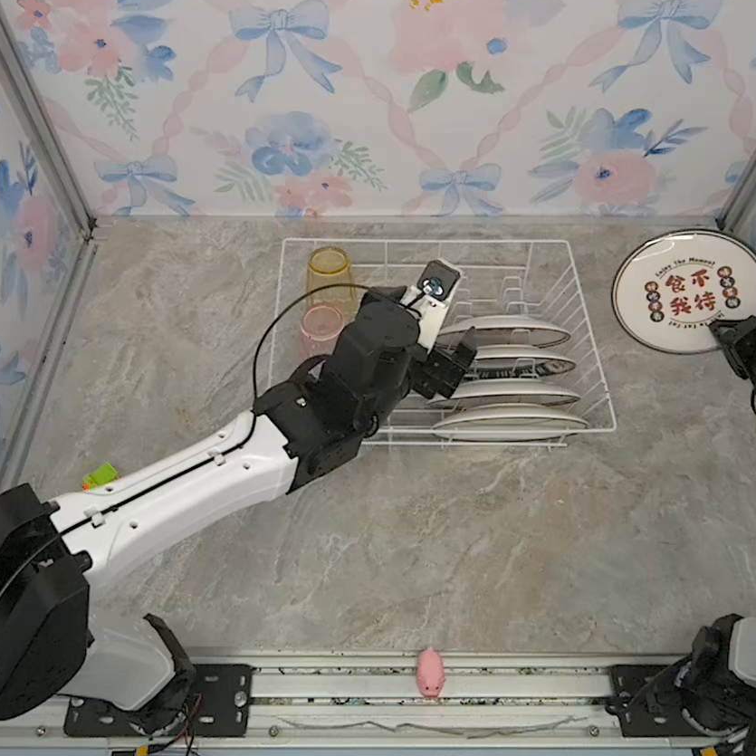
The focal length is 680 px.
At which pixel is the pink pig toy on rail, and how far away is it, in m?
(431, 670), 0.767 m
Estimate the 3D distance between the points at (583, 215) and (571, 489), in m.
0.553
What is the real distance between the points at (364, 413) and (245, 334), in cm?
51.2
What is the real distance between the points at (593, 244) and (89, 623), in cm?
100.8
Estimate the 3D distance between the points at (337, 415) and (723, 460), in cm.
63.8
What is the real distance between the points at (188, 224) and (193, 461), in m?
0.788
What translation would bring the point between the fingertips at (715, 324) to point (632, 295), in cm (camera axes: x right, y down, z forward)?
-8.1, -3.8, 7.5
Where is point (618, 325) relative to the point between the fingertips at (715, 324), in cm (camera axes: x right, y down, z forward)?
-11.2, 0.3, 4.5
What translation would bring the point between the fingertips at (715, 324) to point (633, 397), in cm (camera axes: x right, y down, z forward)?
-6.5, 11.5, 11.2
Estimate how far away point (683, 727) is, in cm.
73.4
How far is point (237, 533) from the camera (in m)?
0.876
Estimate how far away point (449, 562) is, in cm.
85.5
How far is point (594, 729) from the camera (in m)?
0.738
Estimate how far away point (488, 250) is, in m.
1.192
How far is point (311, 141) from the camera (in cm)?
114.1
